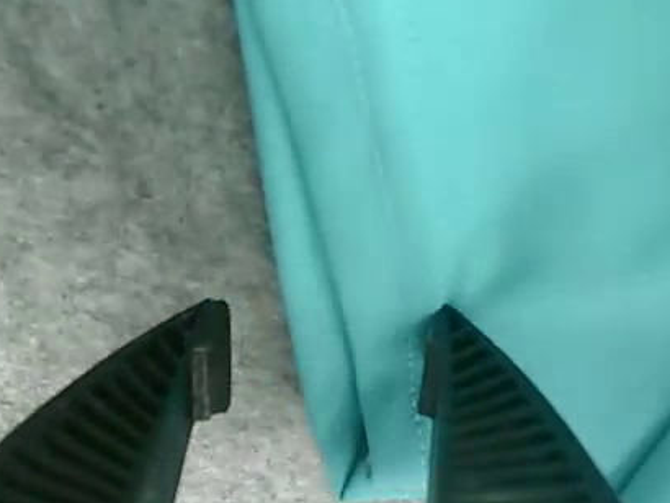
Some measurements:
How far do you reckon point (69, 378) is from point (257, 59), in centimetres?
approx 7.6 centimetres
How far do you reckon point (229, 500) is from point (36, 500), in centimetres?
approx 7.8 centimetres
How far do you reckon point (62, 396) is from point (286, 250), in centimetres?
approx 3.8 centimetres
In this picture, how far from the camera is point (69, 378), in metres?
It's about 0.136 metres away.
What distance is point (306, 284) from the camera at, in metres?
Approximately 0.116 metres.
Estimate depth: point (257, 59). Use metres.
Around 0.093 metres.
